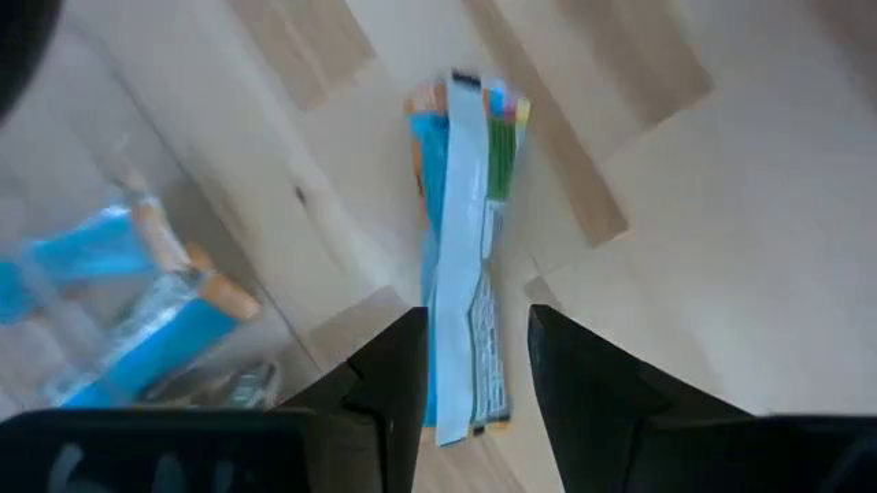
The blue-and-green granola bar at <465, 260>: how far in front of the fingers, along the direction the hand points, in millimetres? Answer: about 42 millimetres
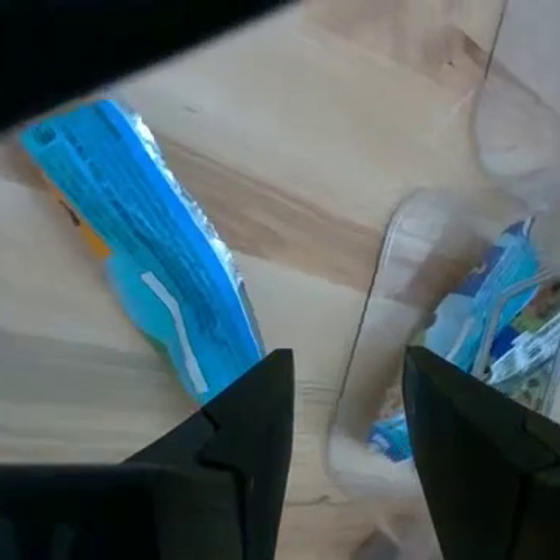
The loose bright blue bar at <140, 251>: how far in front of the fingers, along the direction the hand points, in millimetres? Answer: about 40 millimetres
